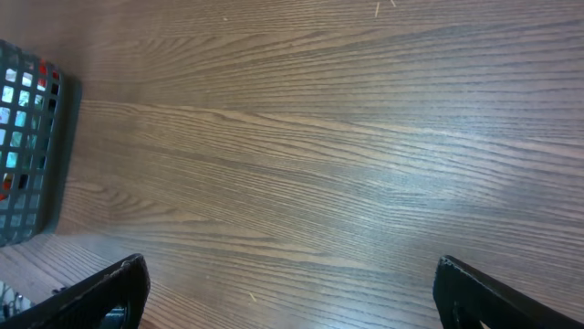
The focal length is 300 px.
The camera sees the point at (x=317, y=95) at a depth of 0.391 m.
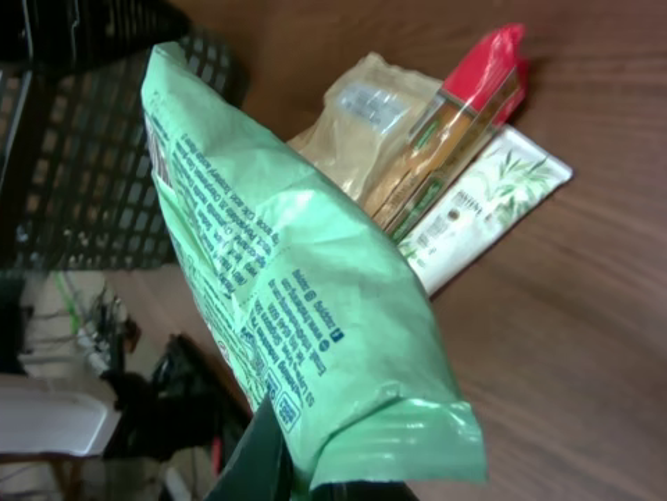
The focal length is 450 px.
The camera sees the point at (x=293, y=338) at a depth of 0.071 m.
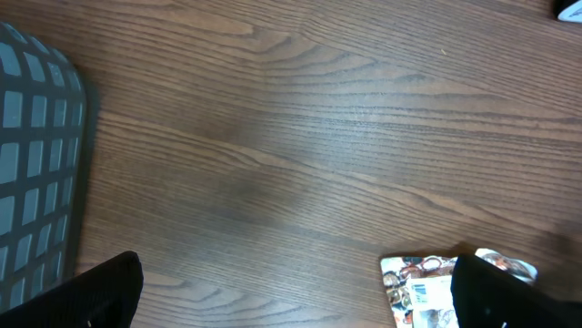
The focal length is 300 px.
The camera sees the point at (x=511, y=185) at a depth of 0.329 m.
